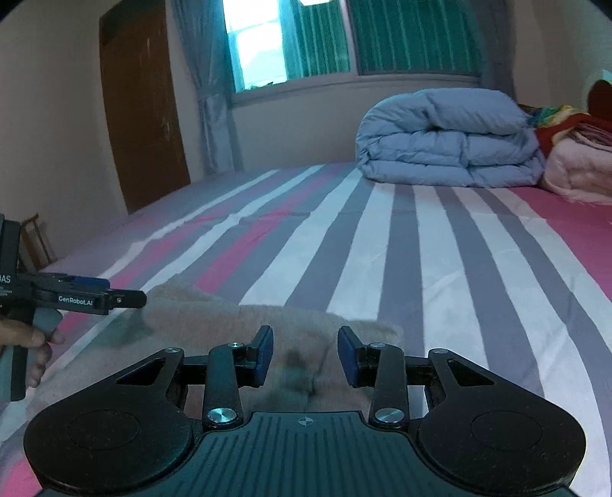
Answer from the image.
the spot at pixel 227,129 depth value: 1.563 metres
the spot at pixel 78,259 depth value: 0.559 metres
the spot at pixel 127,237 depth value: 0.641 metres
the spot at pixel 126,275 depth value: 0.433 metres
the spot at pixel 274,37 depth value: 1.390 metres
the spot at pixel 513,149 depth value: 0.570 metres
